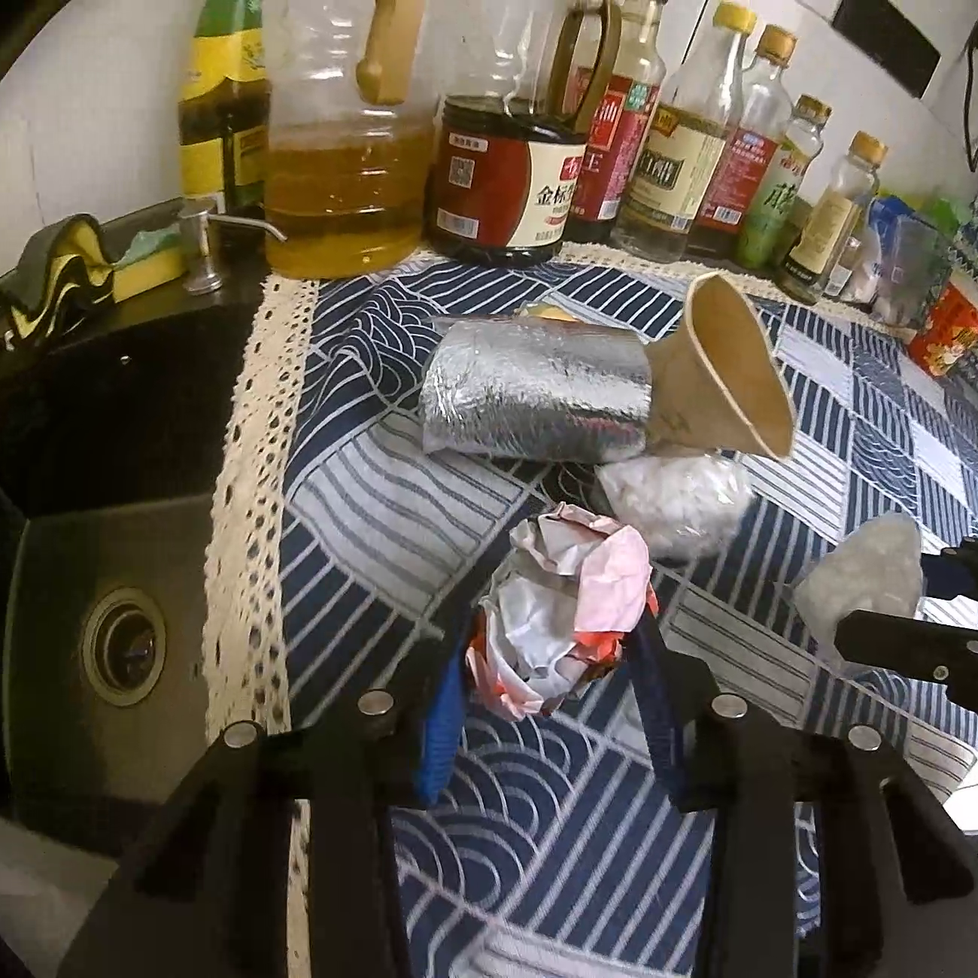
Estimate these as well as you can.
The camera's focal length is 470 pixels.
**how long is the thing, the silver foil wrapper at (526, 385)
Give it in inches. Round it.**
3

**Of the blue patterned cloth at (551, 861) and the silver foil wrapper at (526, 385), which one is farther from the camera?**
silver foil wrapper

